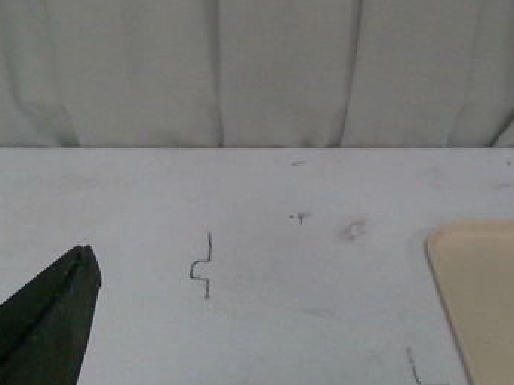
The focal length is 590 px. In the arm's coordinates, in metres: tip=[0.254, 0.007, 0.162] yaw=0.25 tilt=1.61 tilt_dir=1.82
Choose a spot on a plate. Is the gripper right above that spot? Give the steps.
Plate: pixel (511, 313)
Where the gripper would land: below the picture
Gap right in the picture ≈ 0.170 m
Gap up in the picture ≈ 0.231 m
Picture right, in the arm's axes = (cos(yaw), sin(yaw)) = (cos(0.25), sin(0.25)) = (0.969, 0.247)
Picture up, in the arm's axes = (-sin(yaw), cos(yaw)) = (-0.247, 0.969)
Move = gap right * picture right + gap up * picture up = 0.170 * (0.969, 0.247) + 0.231 * (-0.247, 0.969) = (0.108, 0.266) m
Goal = tip + move = (0.254, 0.007) + (0.108, 0.266) = (0.362, 0.273) m
Length of the move = sqrt(0.108^2 + 0.266^2) = 0.287 m
Lined up (within 0.02 m)? 0.287 >= 0.02, so no
